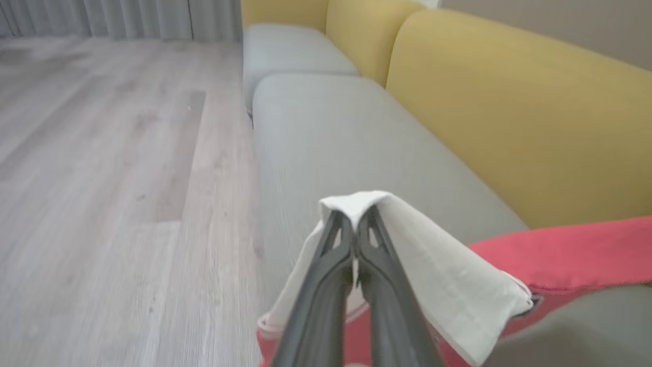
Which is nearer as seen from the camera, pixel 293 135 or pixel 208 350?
pixel 208 350

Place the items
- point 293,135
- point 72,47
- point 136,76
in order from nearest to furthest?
point 293,135 → point 136,76 → point 72,47

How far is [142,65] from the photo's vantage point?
234.4 centimetres

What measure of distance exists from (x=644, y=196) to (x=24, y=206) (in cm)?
170.2

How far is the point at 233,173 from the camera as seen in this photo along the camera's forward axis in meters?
1.317

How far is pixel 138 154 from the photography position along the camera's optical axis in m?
1.375

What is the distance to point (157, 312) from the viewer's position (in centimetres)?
80.5

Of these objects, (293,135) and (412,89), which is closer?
(293,135)

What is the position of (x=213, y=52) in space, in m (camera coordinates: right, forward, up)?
(-1.025, 2.822, 1.201)

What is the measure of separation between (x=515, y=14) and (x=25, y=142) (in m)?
2.116

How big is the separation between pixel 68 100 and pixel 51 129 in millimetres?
381

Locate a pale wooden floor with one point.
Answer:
[82, 195]

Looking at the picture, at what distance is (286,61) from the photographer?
1485 mm

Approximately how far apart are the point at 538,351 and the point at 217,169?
4.088ft

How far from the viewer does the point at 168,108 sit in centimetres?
177.1

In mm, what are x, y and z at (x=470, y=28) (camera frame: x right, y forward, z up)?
(470, 936, 507)

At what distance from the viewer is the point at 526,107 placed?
68.7cm

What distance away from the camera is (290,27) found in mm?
2216
